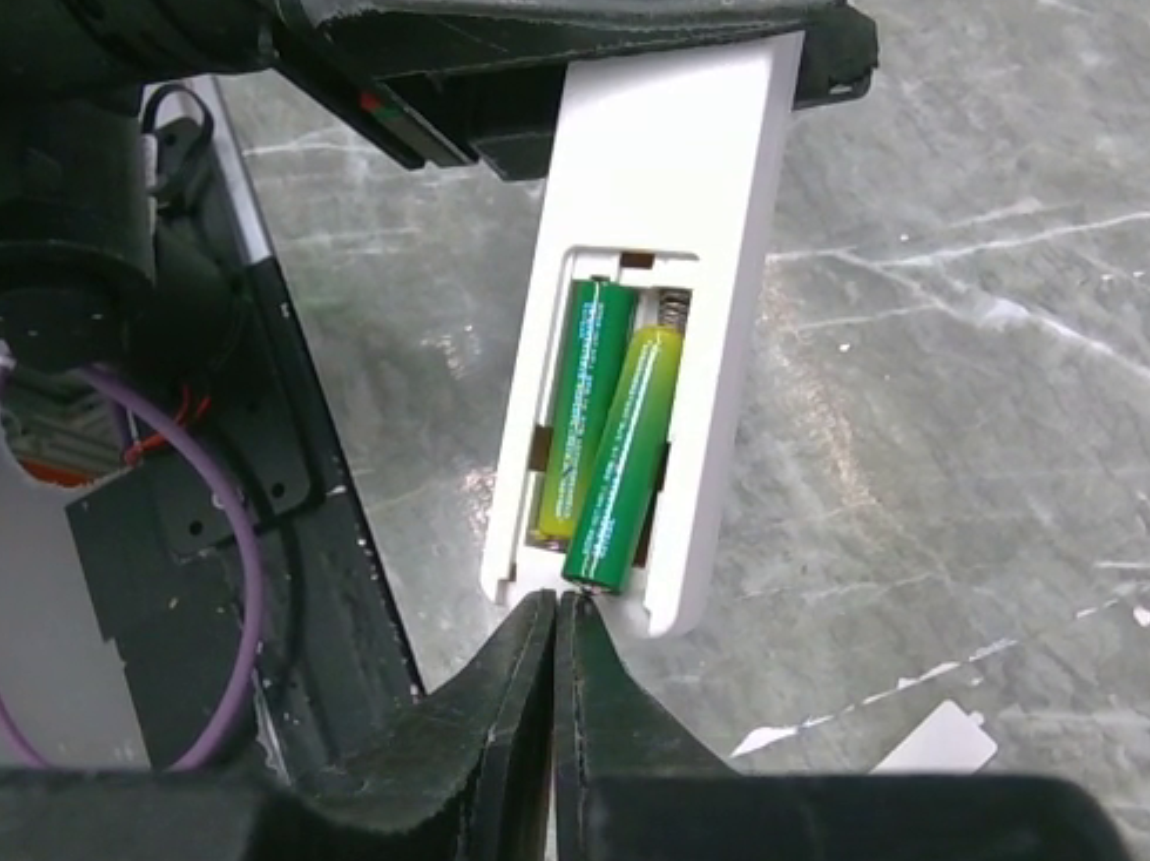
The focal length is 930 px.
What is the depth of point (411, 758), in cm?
8.2
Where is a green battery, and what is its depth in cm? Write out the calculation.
Location: (601, 308)
Edge pixels: (567, 541), (606, 282)
Apparent size = √((606 - 567)² + (541 - 282)²) = 262 px
Physical size ≈ 4.0 cm
Depth = focal length × physical size / apparent size = 930 × 4.0 / 262 = 14.2 cm
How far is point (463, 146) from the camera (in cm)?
17.7
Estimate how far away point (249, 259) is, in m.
0.416
